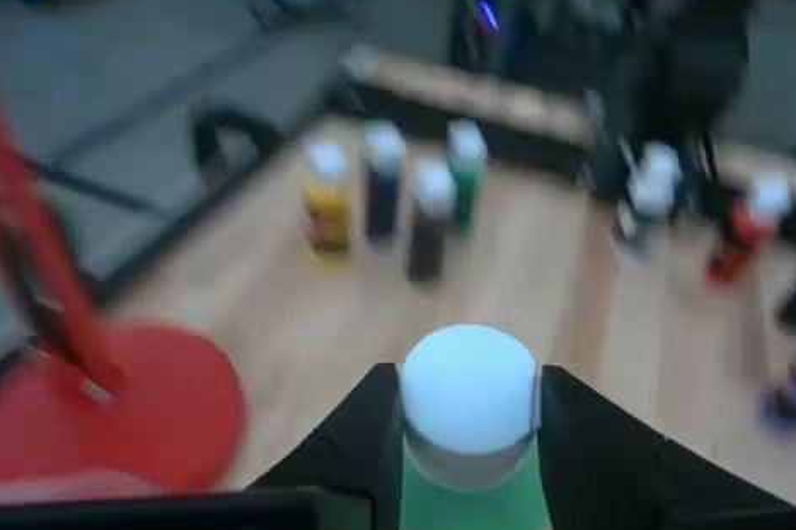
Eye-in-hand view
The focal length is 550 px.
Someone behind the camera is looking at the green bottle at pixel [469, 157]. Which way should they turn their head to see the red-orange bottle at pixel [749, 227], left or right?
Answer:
right
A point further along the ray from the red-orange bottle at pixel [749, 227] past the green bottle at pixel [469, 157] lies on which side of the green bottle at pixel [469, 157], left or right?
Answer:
left
